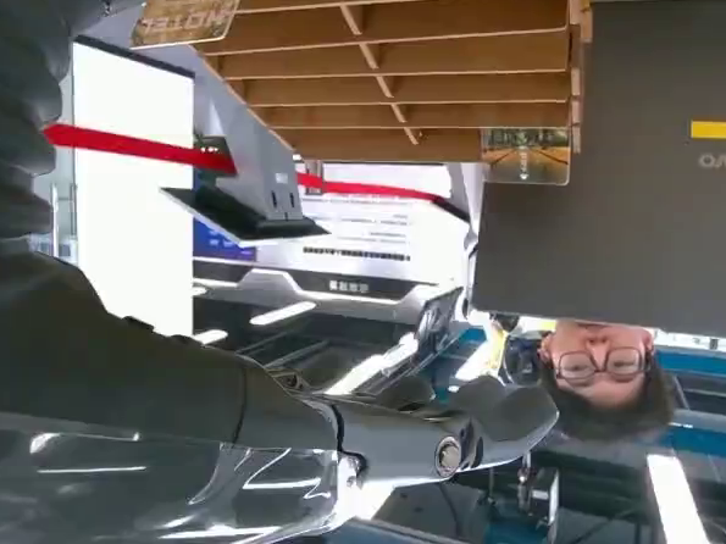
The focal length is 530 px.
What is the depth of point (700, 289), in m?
0.35
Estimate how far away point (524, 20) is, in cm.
23.7
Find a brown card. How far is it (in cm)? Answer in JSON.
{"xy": [526, 154], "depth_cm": 32.5}
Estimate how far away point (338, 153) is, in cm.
37.8
